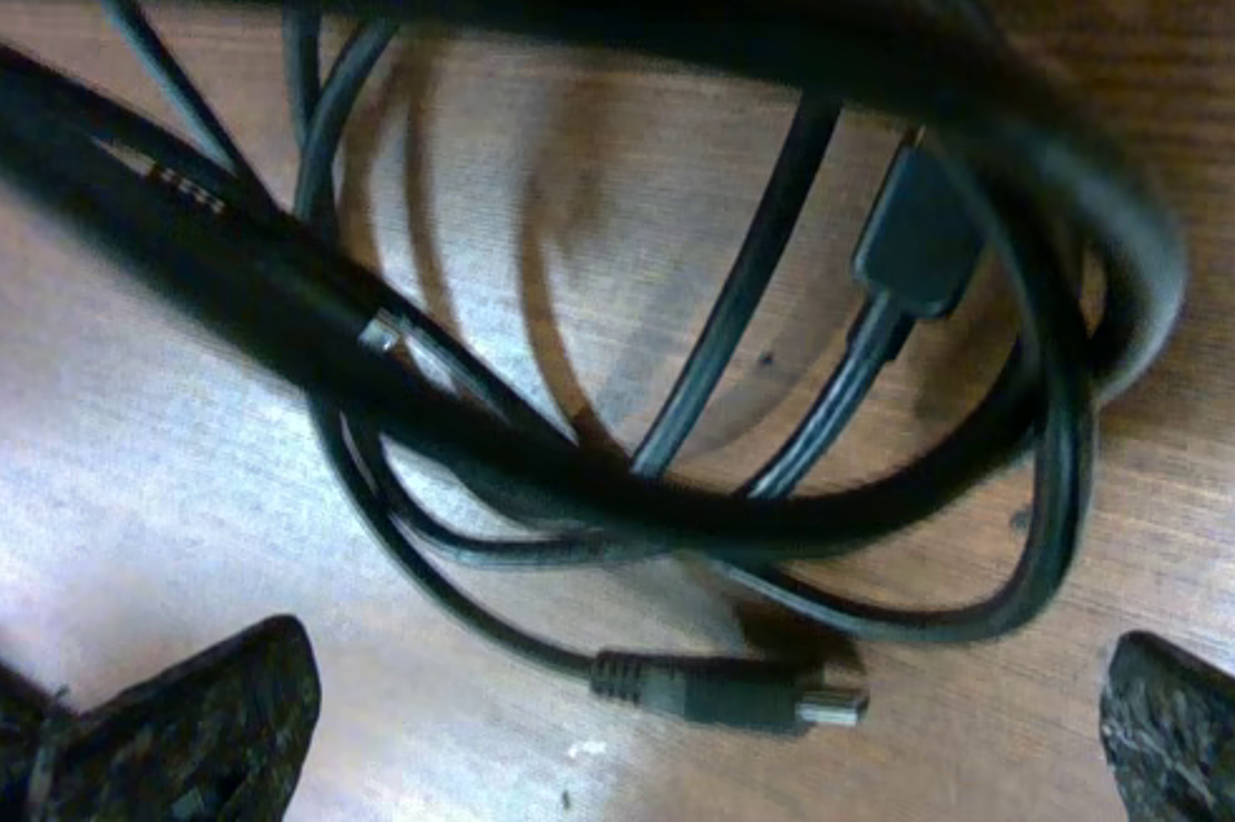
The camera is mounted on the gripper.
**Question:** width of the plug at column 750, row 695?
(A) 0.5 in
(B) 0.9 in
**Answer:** A

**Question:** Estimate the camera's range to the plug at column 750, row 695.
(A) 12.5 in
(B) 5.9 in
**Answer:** B

